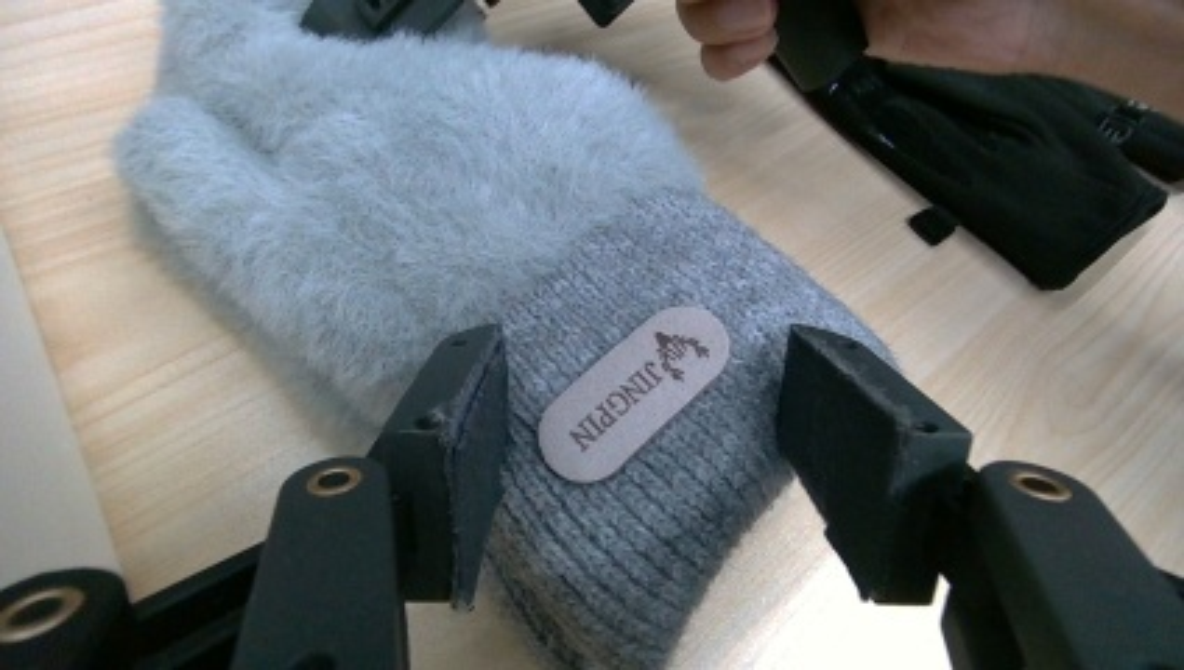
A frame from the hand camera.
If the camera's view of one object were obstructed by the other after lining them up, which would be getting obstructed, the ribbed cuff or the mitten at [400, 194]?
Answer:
The mitten.
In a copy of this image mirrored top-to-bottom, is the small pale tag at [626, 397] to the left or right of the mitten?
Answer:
Right.
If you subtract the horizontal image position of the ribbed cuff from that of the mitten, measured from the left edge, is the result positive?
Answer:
No.
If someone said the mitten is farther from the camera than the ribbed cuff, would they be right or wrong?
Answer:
Right.
